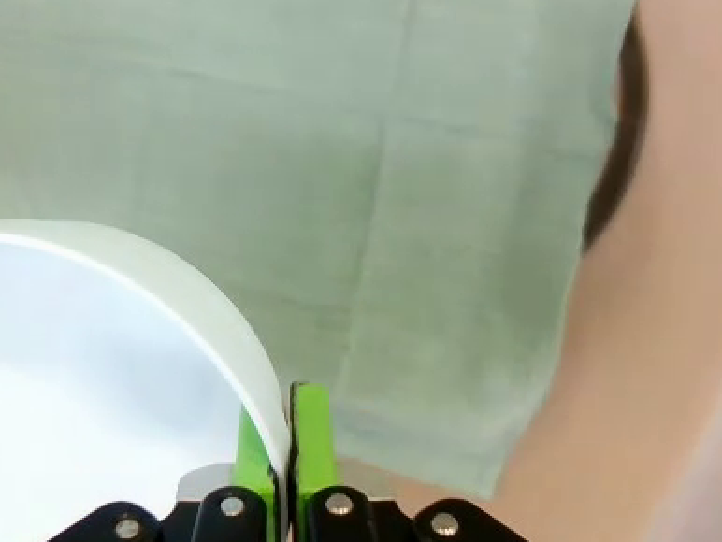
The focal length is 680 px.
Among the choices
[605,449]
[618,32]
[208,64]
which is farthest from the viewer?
[605,449]

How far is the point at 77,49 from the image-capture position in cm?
30.0

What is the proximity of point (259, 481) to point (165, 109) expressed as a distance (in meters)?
0.235

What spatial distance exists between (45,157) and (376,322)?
0.186 metres

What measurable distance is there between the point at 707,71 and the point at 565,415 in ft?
0.612

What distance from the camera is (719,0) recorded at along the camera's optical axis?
27.5cm

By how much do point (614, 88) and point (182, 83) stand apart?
197 mm

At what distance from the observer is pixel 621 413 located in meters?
0.341

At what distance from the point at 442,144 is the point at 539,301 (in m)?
0.084

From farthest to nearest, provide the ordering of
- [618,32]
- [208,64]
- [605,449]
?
[605,449], [208,64], [618,32]

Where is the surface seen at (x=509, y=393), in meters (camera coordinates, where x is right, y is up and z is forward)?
(0.071, -0.058, 0.316)

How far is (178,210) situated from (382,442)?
0.158m

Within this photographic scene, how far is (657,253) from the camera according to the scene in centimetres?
31.4

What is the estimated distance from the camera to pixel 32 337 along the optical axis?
0.484 ft

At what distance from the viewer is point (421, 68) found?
0.290 meters

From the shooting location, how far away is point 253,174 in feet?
1.018

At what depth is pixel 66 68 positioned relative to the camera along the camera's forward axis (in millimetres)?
303

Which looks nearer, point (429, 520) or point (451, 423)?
point (429, 520)

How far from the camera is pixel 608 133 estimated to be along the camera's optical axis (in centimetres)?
28.4

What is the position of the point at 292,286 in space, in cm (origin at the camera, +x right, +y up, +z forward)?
(-3.2, -0.8, 32.3)

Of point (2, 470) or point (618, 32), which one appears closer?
point (2, 470)

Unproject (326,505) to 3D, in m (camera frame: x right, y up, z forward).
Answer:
(-0.005, -0.039, 0.108)

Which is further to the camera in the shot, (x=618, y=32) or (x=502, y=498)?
(x=502, y=498)
